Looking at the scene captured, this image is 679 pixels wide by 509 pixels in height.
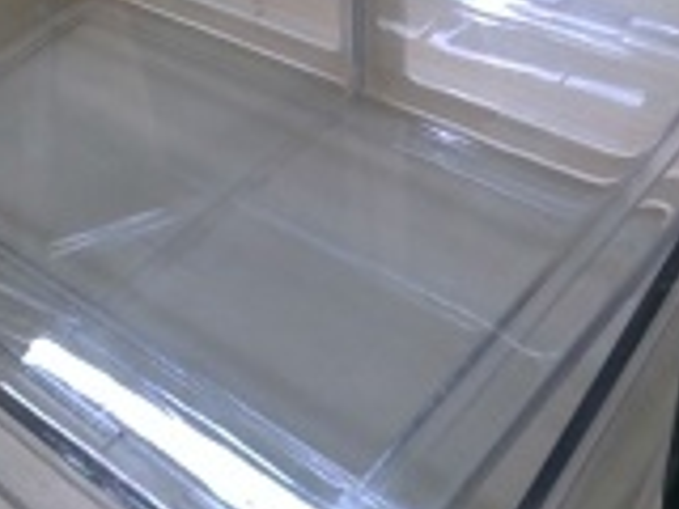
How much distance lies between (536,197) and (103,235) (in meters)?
0.121

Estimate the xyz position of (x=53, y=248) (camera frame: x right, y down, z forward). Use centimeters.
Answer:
(-8.2, -0.2, 25.8)

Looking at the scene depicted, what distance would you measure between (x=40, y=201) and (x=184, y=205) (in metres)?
0.046

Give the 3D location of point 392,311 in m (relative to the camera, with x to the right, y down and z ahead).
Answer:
(0.013, 0.015, 0.236)

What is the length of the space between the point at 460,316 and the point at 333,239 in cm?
4.2

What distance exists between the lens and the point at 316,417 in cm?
21.6

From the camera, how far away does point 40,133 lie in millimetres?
294

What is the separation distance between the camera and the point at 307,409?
0.217 metres

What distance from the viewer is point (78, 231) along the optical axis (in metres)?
0.261

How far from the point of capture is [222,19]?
0.323 metres

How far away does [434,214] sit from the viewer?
25.8 centimetres

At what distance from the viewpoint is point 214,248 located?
254 mm

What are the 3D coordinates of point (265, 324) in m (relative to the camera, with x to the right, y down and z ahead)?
(-0.019, 0.018, 0.236)

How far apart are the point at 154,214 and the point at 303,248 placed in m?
0.047

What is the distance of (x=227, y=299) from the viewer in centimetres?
24.1

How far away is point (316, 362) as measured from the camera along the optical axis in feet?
0.743
